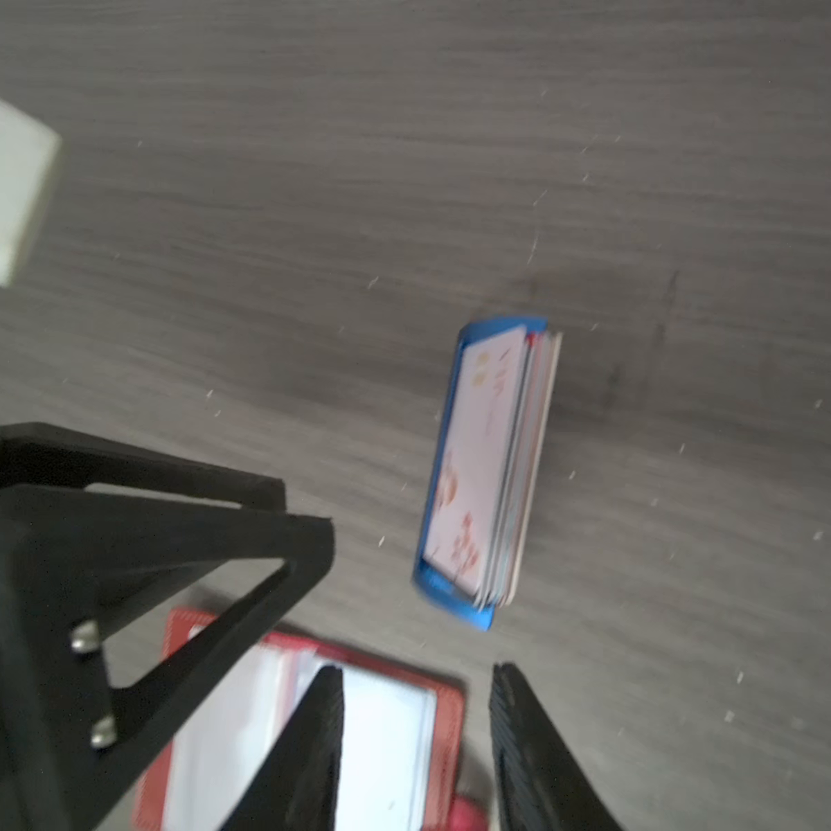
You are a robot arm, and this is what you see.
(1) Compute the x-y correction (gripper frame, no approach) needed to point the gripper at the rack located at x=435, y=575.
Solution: 6 millimetres right, 48 millimetres down
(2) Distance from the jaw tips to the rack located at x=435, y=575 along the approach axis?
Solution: 77 millimetres
